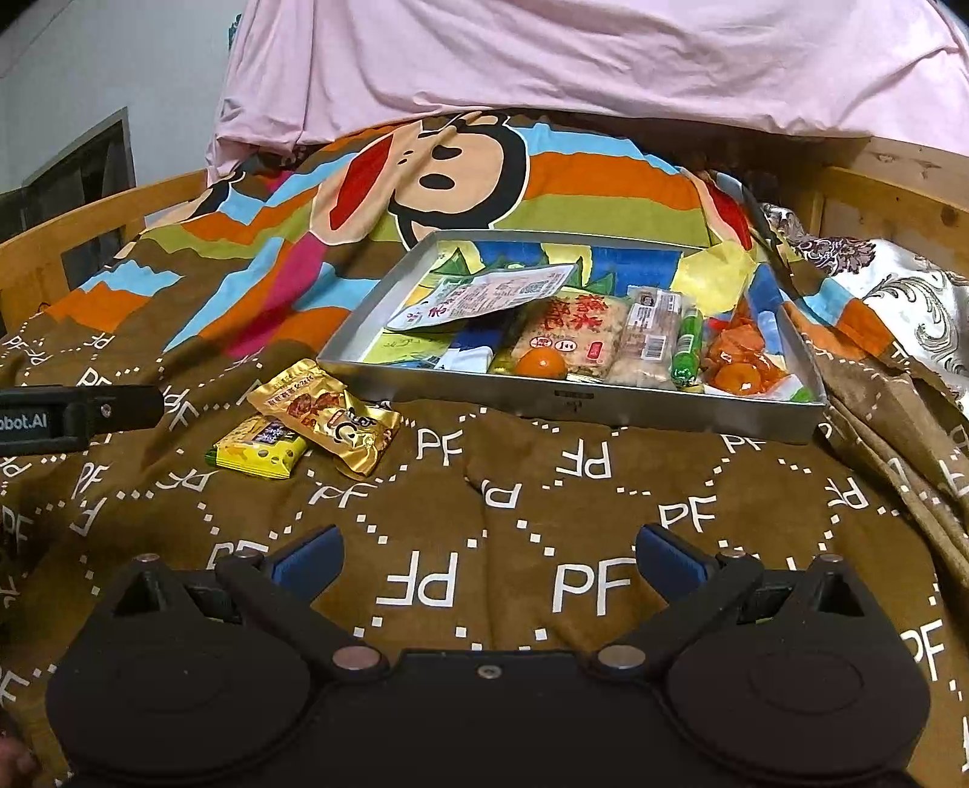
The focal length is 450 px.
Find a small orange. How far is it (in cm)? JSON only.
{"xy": [543, 362], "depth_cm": 27.8}
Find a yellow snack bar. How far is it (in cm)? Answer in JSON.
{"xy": [264, 447], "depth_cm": 24.1}
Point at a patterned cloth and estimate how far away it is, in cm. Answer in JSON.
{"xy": [492, 529], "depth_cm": 20.4}
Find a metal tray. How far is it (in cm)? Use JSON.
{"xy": [617, 406], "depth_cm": 26.6}
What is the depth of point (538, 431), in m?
0.271
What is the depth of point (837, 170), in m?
0.451
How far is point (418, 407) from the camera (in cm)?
29.9
